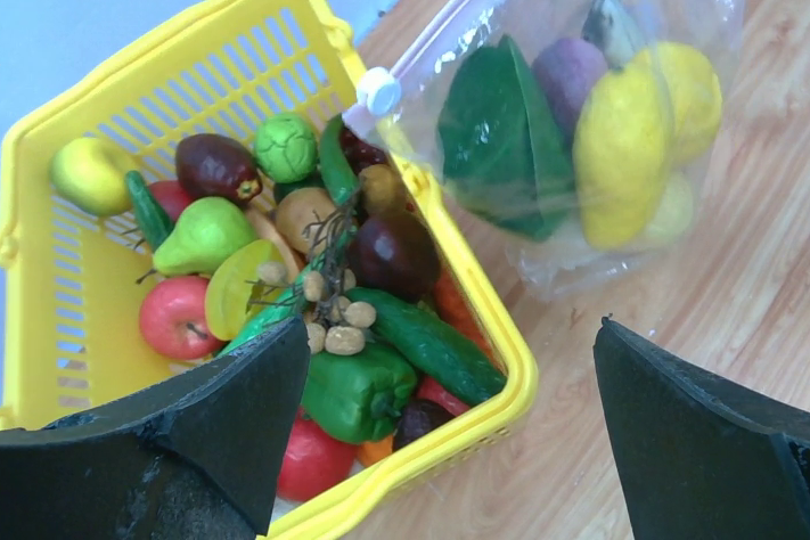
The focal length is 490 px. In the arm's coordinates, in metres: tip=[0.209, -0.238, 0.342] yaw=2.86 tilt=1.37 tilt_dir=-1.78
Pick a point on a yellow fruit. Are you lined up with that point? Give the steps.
Yellow fruit: at (673, 58)
Going straight down, the gripper lands at: (511, 392)
Gap right in the image ~ 0.102 m
Gap up in the image ~ 0.183 m
Image right, in the arm's axes = (cos(yaw), sin(yaw)) = (cos(2.86), sin(2.86)) = (-0.961, 0.278)
Image up, in the arm's axes = (-sin(yaw), cos(yaw)) = (-0.278, -0.961)
Move = gap right * image right + gap up * image up = 0.102 * (-0.961, 0.278) + 0.183 * (-0.278, -0.961) = (-0.149, -0.148) m
Goal = tip + move = (0.209, -0.238) + (-0.149, -0.148) = (0.060, -0.386) m
Length of the move = sqrt((-0.149)**2 + (-0.148)**2) = 0.210 m
Lined up (within 0.02 m)? 0.210 >= 0.02, so no
